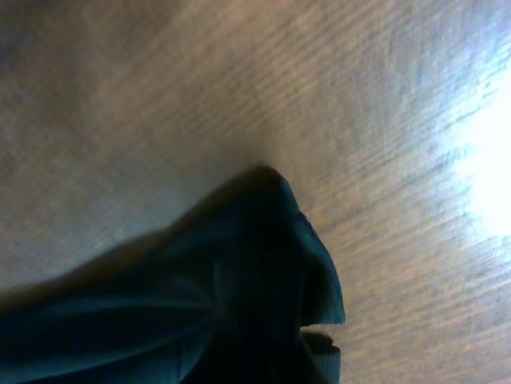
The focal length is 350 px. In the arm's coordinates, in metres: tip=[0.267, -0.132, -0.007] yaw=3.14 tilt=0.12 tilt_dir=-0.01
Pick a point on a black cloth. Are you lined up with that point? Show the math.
Black cloth: at (194, 320)
Spot straight below the gripper: (257, 310)
Offset right in the image ~ -0.019 m
Offset up in the image ~ -0.006 m
Image right, in the arm's axes = (cos(yaw), sin(yaw)) = (cos(3.14), sin(3.14)) = (-1.000, 0.002)
Image up, in the arm's axes = (-sin(yaw), cos(yaw)) = (-0.002, -1.000)
Move = offset right * image right + offset up * image up = -0.019 * (-1.000, 0.002) + (-0.006) * (-0.002, -1.000) = (0.019, 0.006) m
Target = tip + move = (0.267, -0.132) + (0.019, 0.006) = (0.286, -0.126) m
Distance to move = sqrt(0.019**2 + 0.006**2) = 0.01992 m
Lined up (within 0.02 m)? 0.01992 < 0.02, so yes
